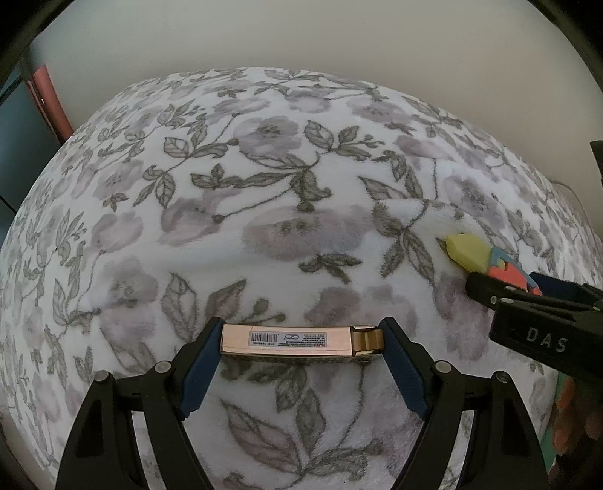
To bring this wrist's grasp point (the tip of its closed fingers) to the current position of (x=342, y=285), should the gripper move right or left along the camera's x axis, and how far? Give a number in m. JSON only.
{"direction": "right", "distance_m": 0.025}

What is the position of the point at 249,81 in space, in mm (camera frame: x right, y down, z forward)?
(-74, -257, 257)

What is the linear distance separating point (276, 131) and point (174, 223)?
0.126 metres

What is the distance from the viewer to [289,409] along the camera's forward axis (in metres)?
0.105

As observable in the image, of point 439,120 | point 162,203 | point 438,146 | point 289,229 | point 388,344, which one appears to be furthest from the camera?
point 439,120

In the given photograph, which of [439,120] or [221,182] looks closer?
[221,182]

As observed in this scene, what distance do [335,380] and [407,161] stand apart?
184mm

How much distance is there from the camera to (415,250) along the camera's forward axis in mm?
145

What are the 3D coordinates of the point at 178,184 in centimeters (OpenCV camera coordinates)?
(-10.4, -6.3, 17.0)

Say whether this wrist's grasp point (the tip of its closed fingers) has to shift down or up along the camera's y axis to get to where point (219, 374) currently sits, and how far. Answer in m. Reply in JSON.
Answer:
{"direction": "down", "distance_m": 0.029}

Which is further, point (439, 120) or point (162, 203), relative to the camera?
point (439, 120)

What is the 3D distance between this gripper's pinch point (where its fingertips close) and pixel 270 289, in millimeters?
24

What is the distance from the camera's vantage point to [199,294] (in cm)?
12.9

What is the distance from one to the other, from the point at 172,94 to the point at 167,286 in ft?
1.093

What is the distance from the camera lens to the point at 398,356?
0.084 metres

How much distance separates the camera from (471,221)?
150 mm

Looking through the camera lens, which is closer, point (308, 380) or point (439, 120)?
point (308, 380)

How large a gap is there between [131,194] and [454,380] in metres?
0.257

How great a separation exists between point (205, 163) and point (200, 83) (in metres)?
0.227

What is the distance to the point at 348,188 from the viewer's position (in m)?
0.166

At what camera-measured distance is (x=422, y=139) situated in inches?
7.91

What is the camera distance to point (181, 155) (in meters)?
0.186

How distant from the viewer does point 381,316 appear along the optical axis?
0.419 ft

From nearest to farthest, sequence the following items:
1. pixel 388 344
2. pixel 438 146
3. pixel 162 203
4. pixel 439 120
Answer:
pixel 388 344
pixel 162 203
pixel 438 146
pixel 439 120

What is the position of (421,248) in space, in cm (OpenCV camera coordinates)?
(8.4, -0.7, 14.5)

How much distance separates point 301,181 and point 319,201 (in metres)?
0.023

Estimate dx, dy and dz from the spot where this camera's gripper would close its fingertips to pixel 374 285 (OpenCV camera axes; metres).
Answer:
(0.045, -0.019, 0.005)
